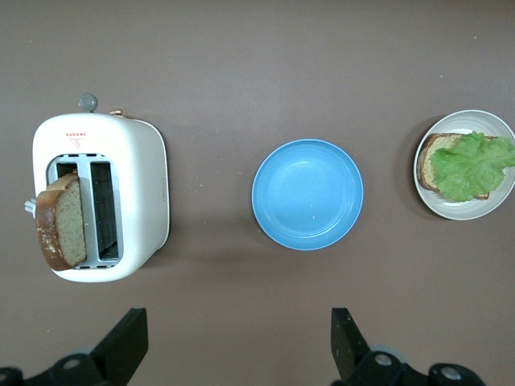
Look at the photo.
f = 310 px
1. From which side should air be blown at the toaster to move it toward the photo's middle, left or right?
left
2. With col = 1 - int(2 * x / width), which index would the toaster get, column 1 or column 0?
column 1
